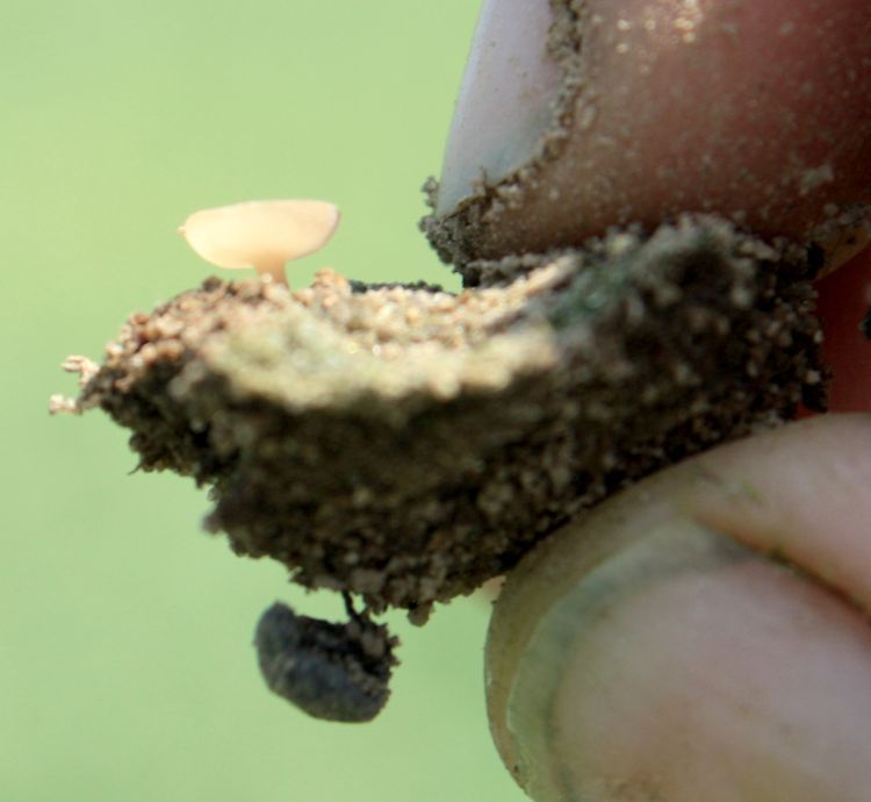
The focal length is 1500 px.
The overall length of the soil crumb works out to one inch.
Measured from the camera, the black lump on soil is two inches away.
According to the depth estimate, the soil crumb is two inches from the camera.
